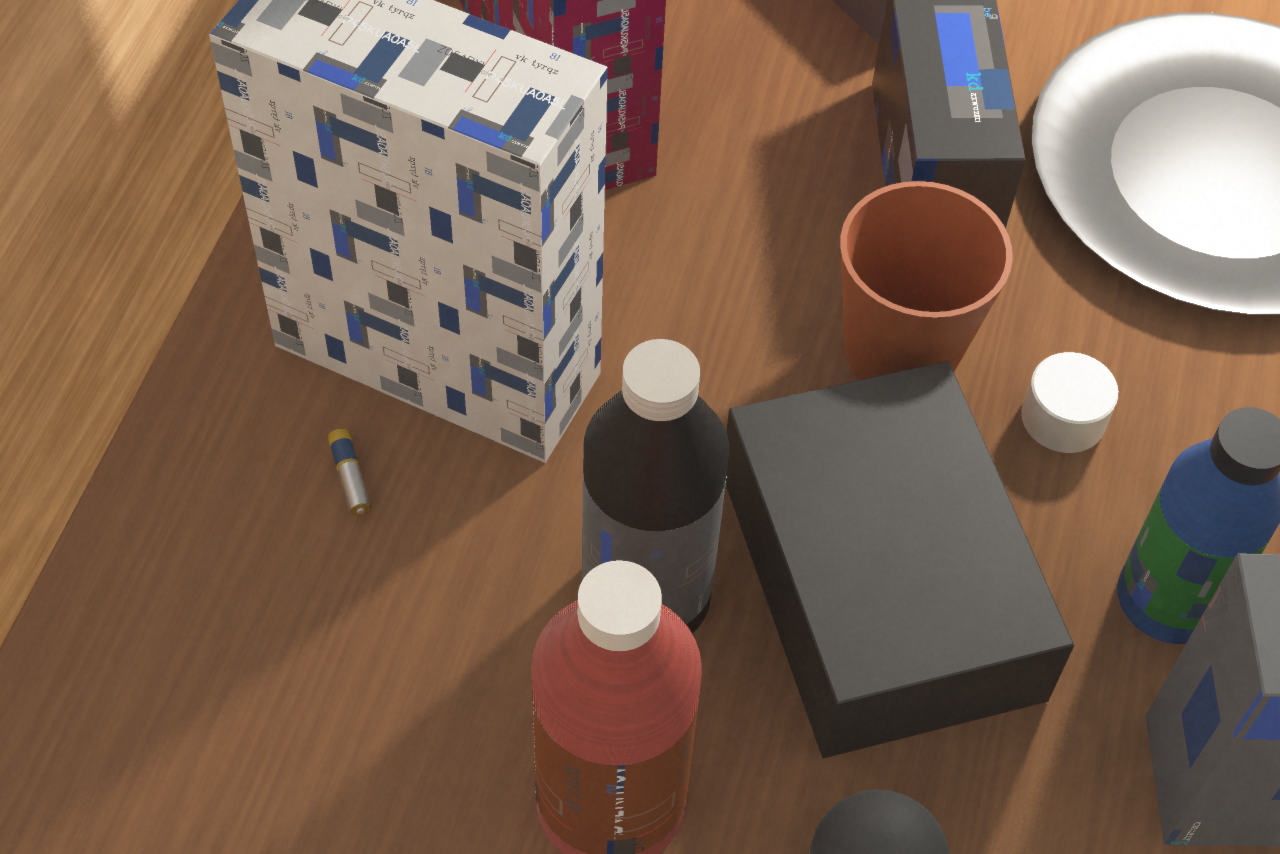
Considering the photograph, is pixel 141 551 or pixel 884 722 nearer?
pixel 884 722

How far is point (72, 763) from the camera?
34.28 inches

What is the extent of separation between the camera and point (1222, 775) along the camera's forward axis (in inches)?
31.58

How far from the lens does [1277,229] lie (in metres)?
1.050

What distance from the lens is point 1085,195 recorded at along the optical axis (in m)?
1.049

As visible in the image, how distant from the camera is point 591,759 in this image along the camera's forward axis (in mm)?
758

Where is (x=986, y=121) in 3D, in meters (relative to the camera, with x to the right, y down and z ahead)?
(0.171, -0.151, 0.987)

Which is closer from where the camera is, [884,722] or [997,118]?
[884,722]

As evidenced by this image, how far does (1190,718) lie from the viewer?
830 millimetres

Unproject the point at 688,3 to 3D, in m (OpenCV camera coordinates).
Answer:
(0.027, -0.240, 1.133)

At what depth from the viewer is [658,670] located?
0.735 m

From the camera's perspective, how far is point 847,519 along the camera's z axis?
2.898ft

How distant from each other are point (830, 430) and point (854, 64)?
0.946 ft

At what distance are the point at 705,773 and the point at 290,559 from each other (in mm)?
218

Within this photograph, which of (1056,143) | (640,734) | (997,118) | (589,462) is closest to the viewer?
(640,734)

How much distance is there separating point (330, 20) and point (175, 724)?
12.38 inches

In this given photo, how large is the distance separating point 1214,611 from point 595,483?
0.832 ft
